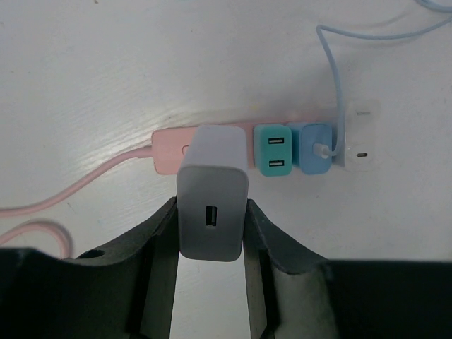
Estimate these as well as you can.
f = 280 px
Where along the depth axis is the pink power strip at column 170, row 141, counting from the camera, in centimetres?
25.9 centimetres
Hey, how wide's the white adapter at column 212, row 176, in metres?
0.032 metres
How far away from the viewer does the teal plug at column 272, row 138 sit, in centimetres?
21.8 centimetres
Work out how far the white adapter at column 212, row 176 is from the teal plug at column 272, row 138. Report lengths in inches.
4.3 inches
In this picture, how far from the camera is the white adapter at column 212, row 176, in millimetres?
121 millimetres
